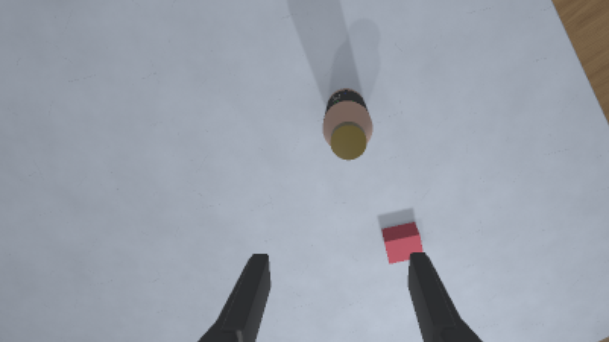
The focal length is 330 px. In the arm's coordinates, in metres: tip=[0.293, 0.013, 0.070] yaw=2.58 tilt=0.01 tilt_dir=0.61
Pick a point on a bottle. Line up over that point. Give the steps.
Bottle: at (347, 133)
Spot straight below the gripper: (340, 144)
Offset right in the image ~ 0.005 m
Offset up in the image ~ 0.009 m
Image right, in the arm's axes = (cos(yaw), sin(yaw)) = (cos(2.58), sin(2.58)) = (-0.846, 0.533)
Image up, in the arm's axes = (-sin(yaw), cos(yaw)) = (-0.533, -0.846)
Move = offset right * image right + offset up * image up = 0.005 * (-0.846, 0.533) + 0.009 * (-0.533, -0.846) = (-0.009, -0.005) m
New position = tip + move = (0.293, 0.013) + (-0.009, -0.005) = (0.284, 0.008) m
Length of the move = sqrt((-0.009)**2 + (-0.005)**2) = 0.010 m
Lined up before the move (within 0.02 m)? 0.010 < 0.02, so yes
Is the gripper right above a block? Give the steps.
Block: at (401, 242)
Spot straight below the gripper: (340, 144)
Offset right in the image ~ 0.082 m
Offset up in the image ~ -0.173 m
Image right, in the arm's axes = (cos(yaw), sin(yaw)) = (cos(2.58), sin(2.58)) = (-0.846, 0.533)
Image up, in the arm's axes = (-sin(yaw), cos(yaw)) = (-0.533, -0.846)
Move = offset right * image right + offset up * image up = 0.082 * (-0.846, 0.533) + (-0.173) * (-0.533, -0.846) = (0.023, 0.190) m
New position = tip + move = (0.293, 0.013) + (0.023, 0.190) = (0.316, 0.203) m
Length of the move = sqrt(0.023**2 + 0.190**2) = 0.191 m
Lined up (within 0.02 m)? 0.191 >= 0.02, so no
